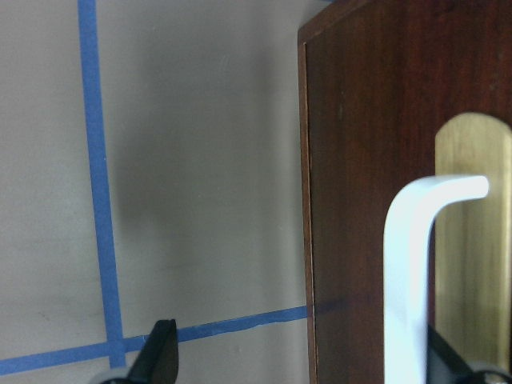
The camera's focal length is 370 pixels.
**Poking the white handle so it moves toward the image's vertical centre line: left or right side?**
right

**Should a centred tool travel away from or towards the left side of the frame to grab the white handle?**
away from

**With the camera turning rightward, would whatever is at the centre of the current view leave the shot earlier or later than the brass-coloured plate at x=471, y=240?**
earlier

